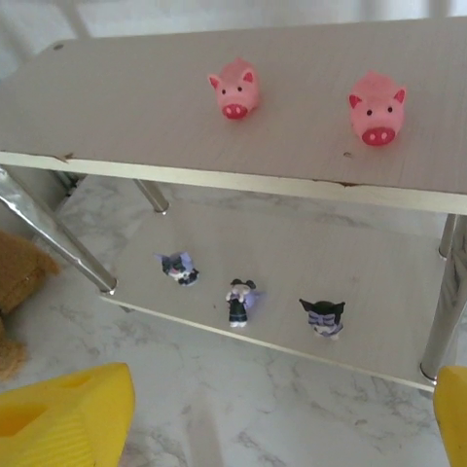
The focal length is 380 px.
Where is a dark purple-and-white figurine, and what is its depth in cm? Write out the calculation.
Position in the image: (243, 296)
Endpoints: (230, 326), (248, 280)
Span in the image = sqrt((248 - 230)**2 + (326 - 280)**2) = 49 px
Physical span ~ 6.1 cm
Depth = focal length * physical span / span in the image = 380 * 6.1 / 49 = 47.3 cm
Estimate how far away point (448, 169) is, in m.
0.20
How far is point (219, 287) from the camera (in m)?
0.53
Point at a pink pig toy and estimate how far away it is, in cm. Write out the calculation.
Position in the image: (377, 99)
Endpoints: (350, 106), (403, 111)
Span in the image = sqrt((403 - 350)**2 + (111 - 106)**2) = 53 px
Physical span ~ 2.9 cm
Depth = focal length * physical span / span in the image = 380 * 2.9 / 53 = 20.8 cm
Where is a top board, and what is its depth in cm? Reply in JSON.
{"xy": [111, 106], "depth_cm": 32.7}
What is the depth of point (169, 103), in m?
0.31
